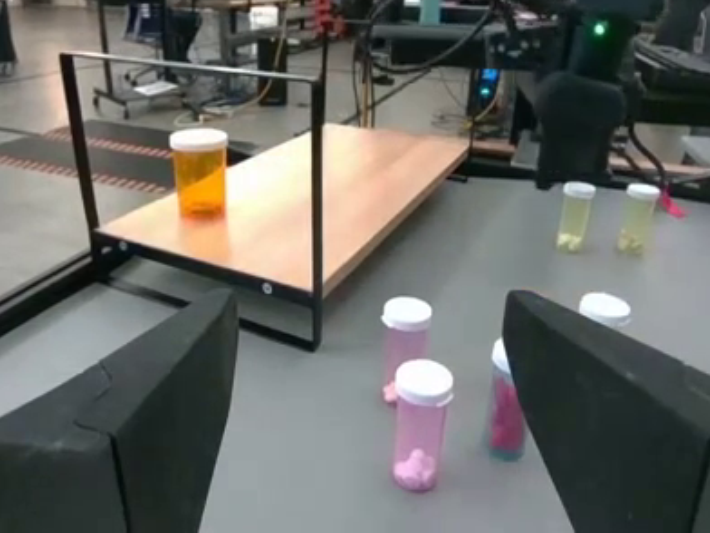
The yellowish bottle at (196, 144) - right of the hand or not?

No

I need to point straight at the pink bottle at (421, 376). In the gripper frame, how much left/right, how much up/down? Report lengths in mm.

Right 36 mm / down 110 mm

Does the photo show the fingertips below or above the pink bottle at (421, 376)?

Above

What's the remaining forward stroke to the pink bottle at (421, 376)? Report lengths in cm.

13.5 cm

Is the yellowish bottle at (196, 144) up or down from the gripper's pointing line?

Down

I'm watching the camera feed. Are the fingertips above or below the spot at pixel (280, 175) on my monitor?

Below

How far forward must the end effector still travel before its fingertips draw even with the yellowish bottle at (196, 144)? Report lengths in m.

0.367 m

